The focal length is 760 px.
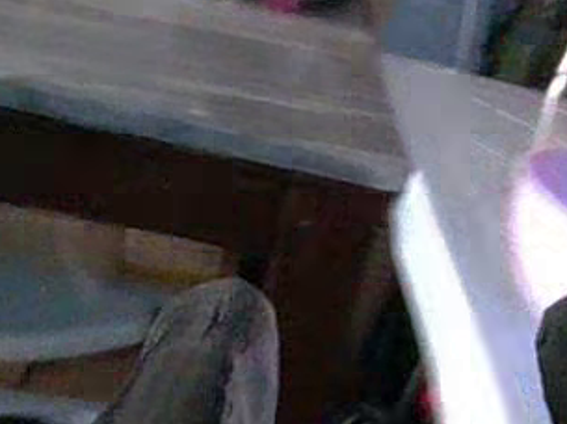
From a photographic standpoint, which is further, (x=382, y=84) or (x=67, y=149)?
(x=382, y=84)

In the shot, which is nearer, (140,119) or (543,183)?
(543,183)

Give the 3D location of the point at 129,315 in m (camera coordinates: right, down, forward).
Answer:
(-0.188, 0.127, 0.934)

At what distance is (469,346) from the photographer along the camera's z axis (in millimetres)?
296

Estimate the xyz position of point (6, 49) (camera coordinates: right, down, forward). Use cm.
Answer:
(-16.2, -9.5, 46.7)

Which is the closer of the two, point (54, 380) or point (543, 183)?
point (543, 183)

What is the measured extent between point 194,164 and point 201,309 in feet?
1.24

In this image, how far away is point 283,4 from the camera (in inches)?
30.63

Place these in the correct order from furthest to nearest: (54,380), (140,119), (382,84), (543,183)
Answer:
(54,380) > (382,84) > (140,119) > (543,183)

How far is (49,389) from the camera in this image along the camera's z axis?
2.773 ft

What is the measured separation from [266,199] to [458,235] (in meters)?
0.15

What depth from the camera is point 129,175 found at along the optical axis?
18.70 inches

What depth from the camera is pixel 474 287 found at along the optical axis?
32.5 centimetres

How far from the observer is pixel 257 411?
84 millimetres

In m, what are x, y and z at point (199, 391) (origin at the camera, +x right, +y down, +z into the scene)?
(-0.008, 0.017, 0.071)

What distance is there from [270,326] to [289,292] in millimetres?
420

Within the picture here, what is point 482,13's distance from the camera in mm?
985

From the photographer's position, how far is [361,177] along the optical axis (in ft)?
1.49

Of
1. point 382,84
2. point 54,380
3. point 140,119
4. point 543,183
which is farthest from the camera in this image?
point 54,380

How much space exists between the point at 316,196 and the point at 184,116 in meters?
0.09

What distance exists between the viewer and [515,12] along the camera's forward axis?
0.95m

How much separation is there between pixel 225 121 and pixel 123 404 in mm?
383

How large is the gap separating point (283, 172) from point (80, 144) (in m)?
0.12
